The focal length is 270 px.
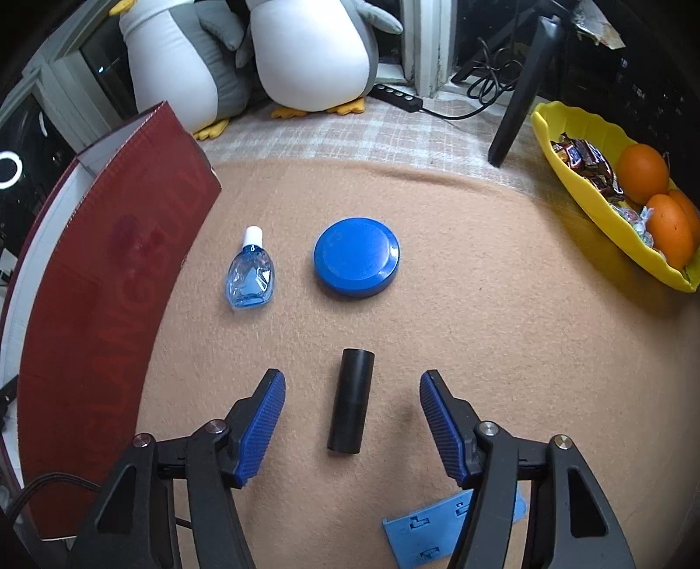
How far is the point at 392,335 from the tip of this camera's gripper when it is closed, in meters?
0.034

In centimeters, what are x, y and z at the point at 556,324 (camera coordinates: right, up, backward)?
(13.2, -1.3, -13.6)

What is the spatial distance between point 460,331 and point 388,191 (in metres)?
0.111

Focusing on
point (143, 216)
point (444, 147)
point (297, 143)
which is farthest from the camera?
point (297, 143)

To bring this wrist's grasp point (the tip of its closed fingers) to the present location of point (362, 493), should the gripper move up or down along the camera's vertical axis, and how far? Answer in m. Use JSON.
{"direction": "down", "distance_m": 0.063}

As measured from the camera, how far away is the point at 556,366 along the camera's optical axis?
0.127 metres

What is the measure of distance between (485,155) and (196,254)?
0.260 metres

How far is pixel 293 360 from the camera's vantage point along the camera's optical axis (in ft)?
0.484

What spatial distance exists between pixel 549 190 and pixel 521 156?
0.045 meters

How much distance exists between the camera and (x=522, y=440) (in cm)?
6.8

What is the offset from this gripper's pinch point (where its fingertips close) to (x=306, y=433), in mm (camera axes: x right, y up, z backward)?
(-25, -33, -3)

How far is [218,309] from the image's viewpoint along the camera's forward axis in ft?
0.540

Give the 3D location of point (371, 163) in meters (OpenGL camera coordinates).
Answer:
(0.016, 0.113, -0.197)

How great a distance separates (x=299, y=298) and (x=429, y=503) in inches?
5.54

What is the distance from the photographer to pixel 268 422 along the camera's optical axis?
95 mm

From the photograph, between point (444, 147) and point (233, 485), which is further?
point (444, 147)

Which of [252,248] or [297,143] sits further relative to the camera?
[297,143]

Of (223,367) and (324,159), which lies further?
(324,159)

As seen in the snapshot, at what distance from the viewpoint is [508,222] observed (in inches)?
6.52

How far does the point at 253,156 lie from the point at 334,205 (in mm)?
118

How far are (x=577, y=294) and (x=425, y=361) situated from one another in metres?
0.125

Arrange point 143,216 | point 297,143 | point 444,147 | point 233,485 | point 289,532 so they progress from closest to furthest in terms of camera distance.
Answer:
point 233,485, point 289,532, point 143,216, point 444,147, point 297,143

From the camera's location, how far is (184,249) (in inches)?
7.06

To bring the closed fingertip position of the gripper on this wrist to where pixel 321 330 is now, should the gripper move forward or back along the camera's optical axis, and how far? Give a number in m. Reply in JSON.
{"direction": "forward", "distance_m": 0.023}

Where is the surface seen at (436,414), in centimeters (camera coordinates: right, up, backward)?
(3.2, -4.2, -9.3)

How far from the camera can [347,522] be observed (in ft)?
0.365

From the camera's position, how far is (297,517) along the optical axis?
0.114 meters
